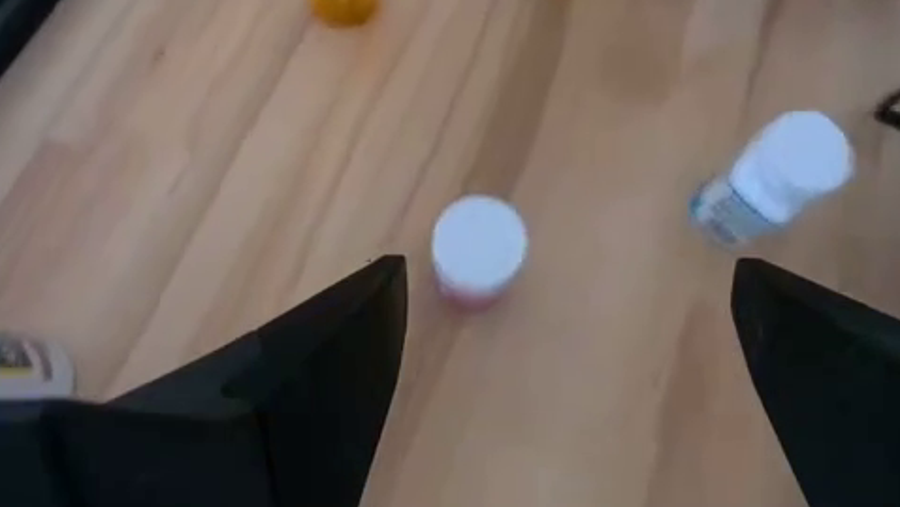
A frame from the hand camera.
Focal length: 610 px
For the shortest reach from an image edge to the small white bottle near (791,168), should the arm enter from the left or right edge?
right
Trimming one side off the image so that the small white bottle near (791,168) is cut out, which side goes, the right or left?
right
